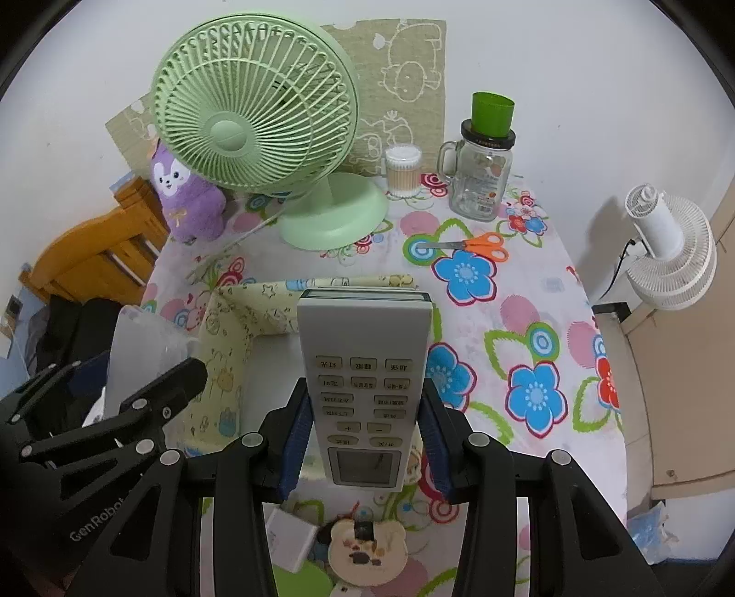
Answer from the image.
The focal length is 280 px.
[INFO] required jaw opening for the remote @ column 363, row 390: 42 mm.
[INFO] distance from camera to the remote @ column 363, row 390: 99 mm.
